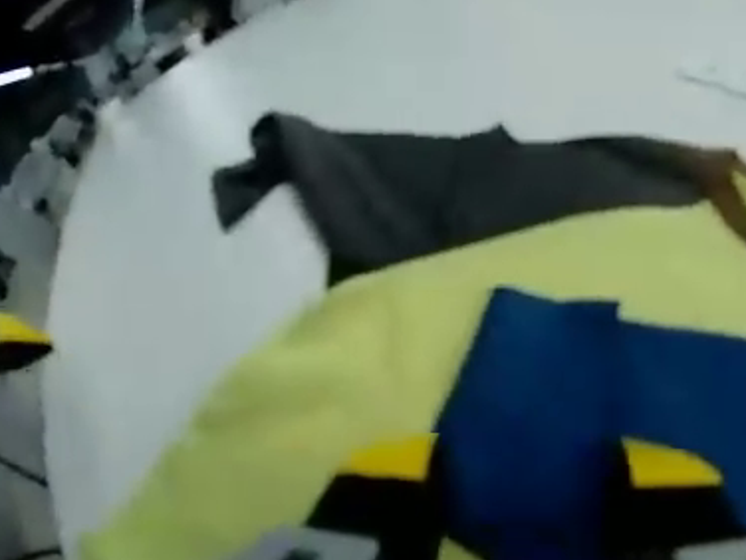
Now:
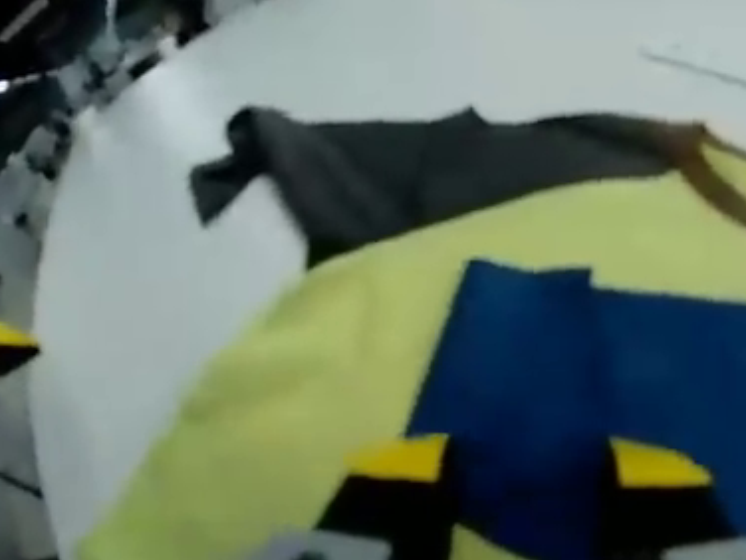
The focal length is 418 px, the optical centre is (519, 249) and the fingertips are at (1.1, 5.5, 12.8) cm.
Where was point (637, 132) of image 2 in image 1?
[670, 156]
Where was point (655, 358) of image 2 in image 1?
[680, 393]
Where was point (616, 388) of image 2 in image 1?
[638, 421]
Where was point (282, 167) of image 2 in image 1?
[306, 176]
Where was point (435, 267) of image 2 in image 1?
[460, 291]
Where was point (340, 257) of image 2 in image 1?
[362, 276]
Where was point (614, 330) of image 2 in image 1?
[639, 364]
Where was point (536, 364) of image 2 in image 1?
[559, 396]
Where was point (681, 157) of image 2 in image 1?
[713, 185]
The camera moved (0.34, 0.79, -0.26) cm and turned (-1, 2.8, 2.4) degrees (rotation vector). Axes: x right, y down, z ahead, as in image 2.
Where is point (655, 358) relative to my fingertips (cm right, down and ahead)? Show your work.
In image 1: (680, 393)
Lens distortion: too large to triangulate
Estimated depth ≈ 13.8 cm
Right of the camera ≈ 4.8 cm
Down from the camera ≈ 3.8 cm
Offset = (right, down, depth) - fingertips = (4.8, 3.8, 13.8) - (1.1, 5.5, 12.8) = (3.7, -1.7, 1.0) cm
Between the fingers? maybe
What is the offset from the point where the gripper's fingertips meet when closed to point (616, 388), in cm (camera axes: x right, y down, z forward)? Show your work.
In image 1: (638, 421)
Lens distortion: too large to triangulate
Estimated depth ≈ 13.3 cm
Right of the camera ≈ 3.3 cm
Down from the camera ≈ 4.7 cm
Offset = (right, down, depth) - fingertips = (3.3, 4.7, 13.3) - (1.1, 5.5, 12.8) = (2.2, -0.8, 0.5) cm
Between the fingers? maybe
